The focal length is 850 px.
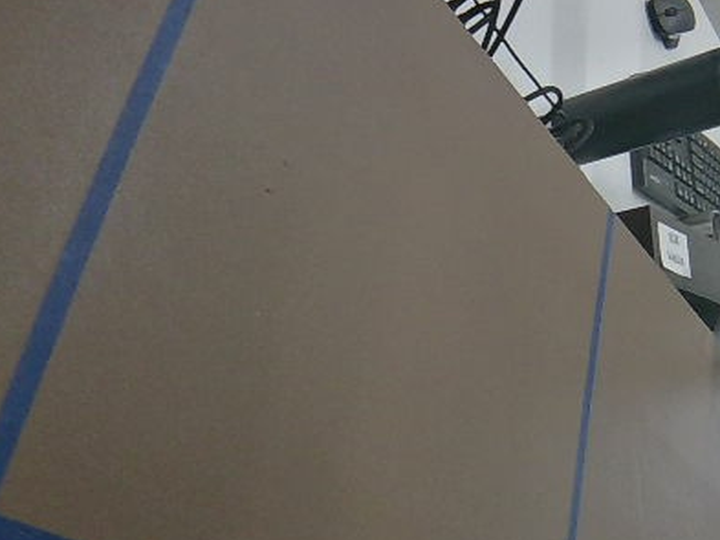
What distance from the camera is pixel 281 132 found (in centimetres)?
43.5

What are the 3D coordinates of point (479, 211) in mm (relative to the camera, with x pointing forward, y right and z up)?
(559, 78, 39)

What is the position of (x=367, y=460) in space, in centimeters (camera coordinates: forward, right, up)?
(43.8, 0.4, -9.9)

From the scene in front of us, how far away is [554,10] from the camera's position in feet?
3.050

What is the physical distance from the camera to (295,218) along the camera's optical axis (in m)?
0.432

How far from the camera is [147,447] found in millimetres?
347

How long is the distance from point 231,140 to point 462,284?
186 mm

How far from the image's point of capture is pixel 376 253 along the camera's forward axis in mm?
474

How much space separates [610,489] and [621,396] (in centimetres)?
8.1

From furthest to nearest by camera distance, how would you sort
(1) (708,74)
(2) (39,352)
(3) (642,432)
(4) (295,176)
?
(1) (708,74)
(3) (642,432)
(4) (295,176)
(2) (39,352)

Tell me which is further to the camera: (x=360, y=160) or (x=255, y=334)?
(x=360, y=160)

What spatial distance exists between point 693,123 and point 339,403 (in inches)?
21.74

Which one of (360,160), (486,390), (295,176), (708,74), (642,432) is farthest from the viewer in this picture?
(708,74)

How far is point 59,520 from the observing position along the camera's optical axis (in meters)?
0.314

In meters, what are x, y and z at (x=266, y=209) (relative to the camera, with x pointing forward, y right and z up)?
(0.418, -0.045, 0.029)

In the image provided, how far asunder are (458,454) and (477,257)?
13.0cm

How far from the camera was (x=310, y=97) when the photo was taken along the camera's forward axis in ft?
1.497

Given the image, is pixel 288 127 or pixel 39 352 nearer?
pixel 39 352

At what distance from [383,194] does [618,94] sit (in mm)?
453

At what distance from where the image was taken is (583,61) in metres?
0.964

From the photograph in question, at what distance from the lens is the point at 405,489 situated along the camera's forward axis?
17.98 inches

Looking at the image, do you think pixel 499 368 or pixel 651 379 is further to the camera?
pixel 651 379

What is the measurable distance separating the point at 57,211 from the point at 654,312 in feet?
1.831
